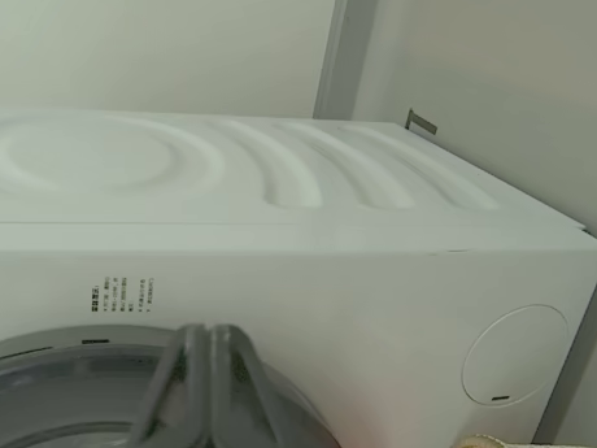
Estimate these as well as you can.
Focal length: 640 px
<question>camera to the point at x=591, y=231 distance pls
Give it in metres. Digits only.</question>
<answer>0.651</answer>
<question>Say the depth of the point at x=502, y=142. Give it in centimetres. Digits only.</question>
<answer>80.2</answer>
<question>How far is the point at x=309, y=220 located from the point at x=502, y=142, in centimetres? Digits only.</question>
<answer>35.0</answer>
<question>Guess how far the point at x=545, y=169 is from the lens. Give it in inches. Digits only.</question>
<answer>28.5</answer>
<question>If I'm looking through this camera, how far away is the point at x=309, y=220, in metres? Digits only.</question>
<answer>0.546</answer>
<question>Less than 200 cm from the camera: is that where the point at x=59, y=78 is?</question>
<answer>Yes.</answer>
